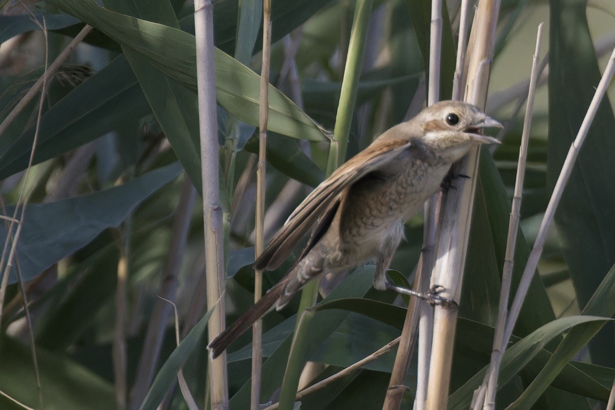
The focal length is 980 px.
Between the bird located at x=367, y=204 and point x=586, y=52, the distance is 5.7 in.
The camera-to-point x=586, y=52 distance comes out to 20.2 in.
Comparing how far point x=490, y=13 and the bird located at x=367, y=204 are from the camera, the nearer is point x=490, y=13.
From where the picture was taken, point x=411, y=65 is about 26.6 in away.
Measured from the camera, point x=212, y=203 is 16.4 in away.
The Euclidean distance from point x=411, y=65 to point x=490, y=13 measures 10.9 in.
